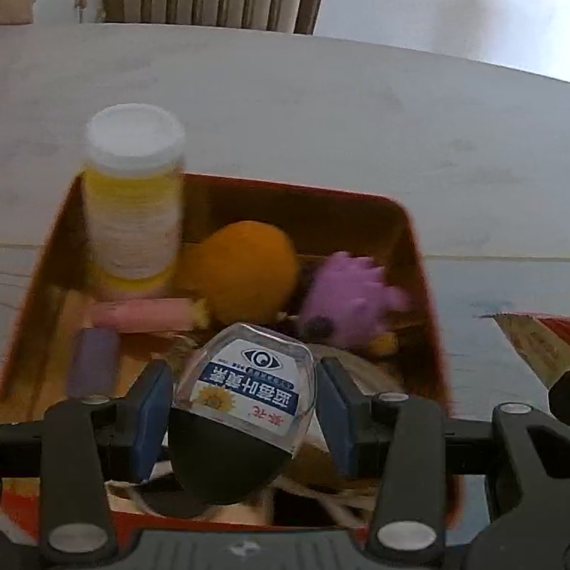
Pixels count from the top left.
<question>width of the white cap located at (126, 136) (mm)? Use a full sentence.</question>
<answer>To grasp the white cap located at (126, 136), the gripper must open about 42mm.</answer>
<question>Let me know the depth of the white cap located at (126, 136). Report lengths in mm. Use a full sentence.</question>
<answer>The image puts the white cap located at (126, 136) at a depth of 229mm.</answer>
